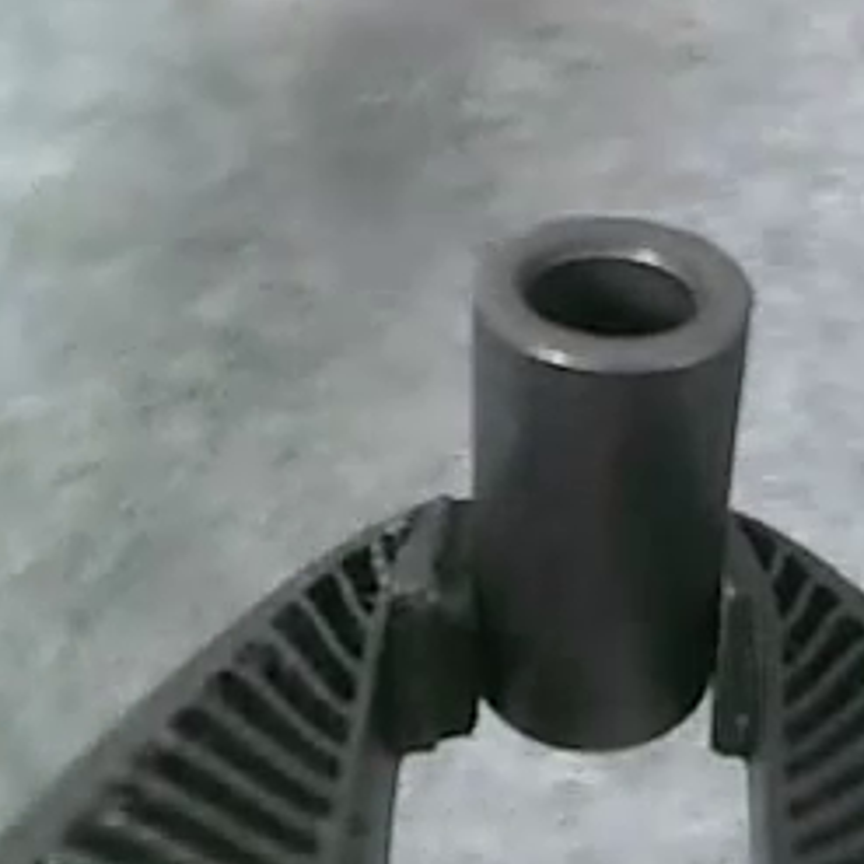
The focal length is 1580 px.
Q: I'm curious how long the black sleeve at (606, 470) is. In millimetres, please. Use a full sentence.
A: The real-world length of the black sleeve at (606, 470) comes to approximately 42 millimeters.
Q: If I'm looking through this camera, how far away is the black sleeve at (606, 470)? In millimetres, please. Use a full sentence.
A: Looking through the camera, the black sleeve at (606, 470) is about 111 millimeters away.
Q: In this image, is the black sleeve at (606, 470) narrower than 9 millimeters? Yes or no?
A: no
